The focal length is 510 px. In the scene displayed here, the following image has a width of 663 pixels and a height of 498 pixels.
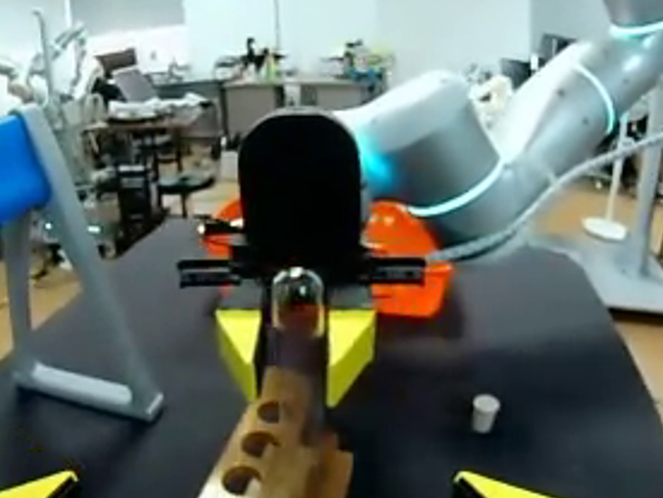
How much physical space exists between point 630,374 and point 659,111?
6.862 ft

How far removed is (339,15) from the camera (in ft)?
15.88

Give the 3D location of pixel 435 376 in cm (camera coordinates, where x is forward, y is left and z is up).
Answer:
(47.9, -10.4, -12.2)

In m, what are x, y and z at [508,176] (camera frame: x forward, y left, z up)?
(0.395, -0.144, 0.060)

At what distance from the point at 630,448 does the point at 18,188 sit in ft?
1.76

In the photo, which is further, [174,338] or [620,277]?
[620,277]

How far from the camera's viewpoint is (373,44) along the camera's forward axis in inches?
194.00

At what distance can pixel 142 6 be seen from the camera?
203.32 inches

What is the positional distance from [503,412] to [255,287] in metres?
0.28

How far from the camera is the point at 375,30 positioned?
4860 mm

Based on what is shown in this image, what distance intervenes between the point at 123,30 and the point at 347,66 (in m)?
3.09

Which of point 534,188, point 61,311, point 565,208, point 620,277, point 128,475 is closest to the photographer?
point 128,475

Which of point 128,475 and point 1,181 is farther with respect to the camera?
point 128,475

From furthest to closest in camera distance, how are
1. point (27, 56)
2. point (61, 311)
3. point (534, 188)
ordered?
point (27, 56) → point (61, 311) → point (534, 188)

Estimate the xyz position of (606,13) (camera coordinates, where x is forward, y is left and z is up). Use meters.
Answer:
(4.457, -2.986, 2.530)

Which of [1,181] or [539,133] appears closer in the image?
[1,181]

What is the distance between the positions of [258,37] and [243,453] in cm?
546.7

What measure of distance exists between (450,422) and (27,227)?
397 mm

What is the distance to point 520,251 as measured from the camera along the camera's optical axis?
0.77 meters

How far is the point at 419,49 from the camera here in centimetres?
488.4

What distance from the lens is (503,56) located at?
4809mm

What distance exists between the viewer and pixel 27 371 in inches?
16.81

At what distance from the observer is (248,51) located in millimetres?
4305
